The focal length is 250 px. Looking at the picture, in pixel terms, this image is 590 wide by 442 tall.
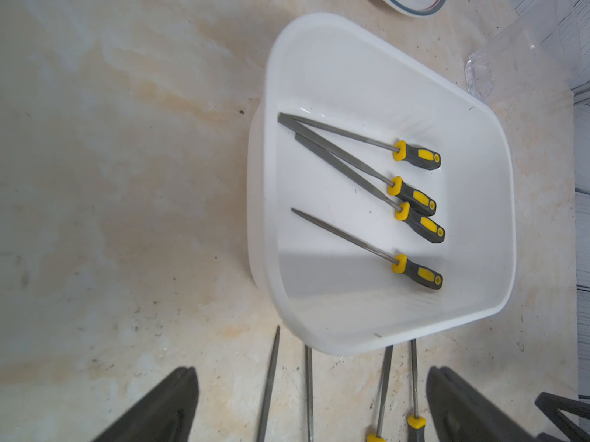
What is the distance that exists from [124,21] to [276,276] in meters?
0.15

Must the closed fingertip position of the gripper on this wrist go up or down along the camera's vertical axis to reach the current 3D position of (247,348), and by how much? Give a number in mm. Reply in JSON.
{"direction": "down", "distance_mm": 25}

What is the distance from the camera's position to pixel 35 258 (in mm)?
114

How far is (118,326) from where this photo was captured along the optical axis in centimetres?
12.7

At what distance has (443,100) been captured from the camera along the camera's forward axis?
0.19 meters

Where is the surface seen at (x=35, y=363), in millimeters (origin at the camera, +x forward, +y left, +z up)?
(112, 116, -60)

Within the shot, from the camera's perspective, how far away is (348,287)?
0.656ft

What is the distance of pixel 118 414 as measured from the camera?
12.4 centimetres

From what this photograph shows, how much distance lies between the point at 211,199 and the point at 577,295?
0.80 meters

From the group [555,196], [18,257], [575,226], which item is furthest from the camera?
[575,226]

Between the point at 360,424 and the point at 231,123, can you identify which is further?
the point at 360,424

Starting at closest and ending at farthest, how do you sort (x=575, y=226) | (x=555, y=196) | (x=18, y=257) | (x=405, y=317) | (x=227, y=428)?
(x=18, y=257)
(x=227, y=428)
(x=405, y=317)
(x=555, y=196)
(x=575, y=226)

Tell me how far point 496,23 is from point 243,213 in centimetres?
48.5

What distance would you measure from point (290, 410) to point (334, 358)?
4.7cm

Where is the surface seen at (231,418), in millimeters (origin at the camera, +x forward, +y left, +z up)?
(151, 39, -115)

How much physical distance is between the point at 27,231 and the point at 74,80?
0.07 meters

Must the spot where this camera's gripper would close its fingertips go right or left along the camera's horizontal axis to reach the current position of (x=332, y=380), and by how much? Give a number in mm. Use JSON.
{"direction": "right", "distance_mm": 27}

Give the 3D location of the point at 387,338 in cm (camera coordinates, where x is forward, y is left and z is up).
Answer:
(13.5, -5.1, -6.2)

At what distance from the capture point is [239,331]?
15.7 centimetres

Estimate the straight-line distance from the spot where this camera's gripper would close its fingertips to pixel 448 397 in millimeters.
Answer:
49

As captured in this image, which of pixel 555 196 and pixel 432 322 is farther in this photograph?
pixel 555 196

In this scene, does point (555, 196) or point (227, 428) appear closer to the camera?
point (227, 428)

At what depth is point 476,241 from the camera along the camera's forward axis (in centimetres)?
23.6

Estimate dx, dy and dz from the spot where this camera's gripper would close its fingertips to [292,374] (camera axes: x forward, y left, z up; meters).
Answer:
(0.080, 0.004, -0.050)

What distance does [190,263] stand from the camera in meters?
0.15

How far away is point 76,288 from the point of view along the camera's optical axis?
121 millimetres

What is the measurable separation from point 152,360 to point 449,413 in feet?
0.46
